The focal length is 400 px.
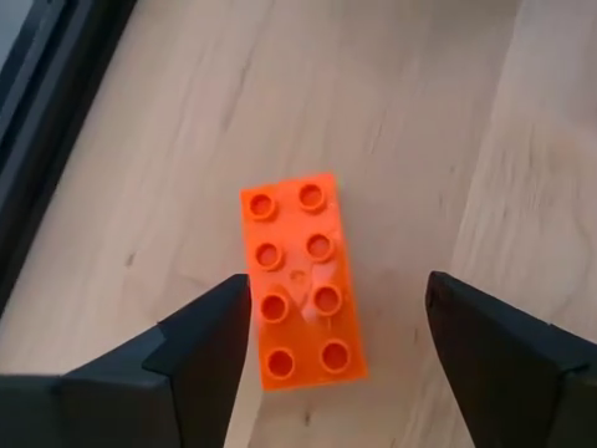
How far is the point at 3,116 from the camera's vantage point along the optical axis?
0.504ft

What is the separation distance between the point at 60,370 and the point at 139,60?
5.00 inches

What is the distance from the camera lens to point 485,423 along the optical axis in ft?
0.26

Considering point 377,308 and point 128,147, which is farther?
point 128,147

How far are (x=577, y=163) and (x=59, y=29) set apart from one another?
0.20m

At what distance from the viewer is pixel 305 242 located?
11.9 centimetres

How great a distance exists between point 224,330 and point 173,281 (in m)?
0.07

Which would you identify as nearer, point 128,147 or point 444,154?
point 444,154

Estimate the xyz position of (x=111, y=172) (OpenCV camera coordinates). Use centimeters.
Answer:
(-7.5, -2.1, 16.2)

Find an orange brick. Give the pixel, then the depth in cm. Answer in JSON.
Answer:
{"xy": [301, 285], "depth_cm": 11.8}

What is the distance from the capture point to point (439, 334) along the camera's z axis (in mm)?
97

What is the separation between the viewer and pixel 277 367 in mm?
114

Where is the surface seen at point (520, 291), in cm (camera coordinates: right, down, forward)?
(7.0, 2.1, 12.6)

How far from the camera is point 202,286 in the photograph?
14.5cm

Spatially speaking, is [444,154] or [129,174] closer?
[444,154]

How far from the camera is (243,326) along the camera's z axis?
9.6 centimetres

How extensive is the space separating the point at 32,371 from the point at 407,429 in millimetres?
136

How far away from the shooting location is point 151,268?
0.15m
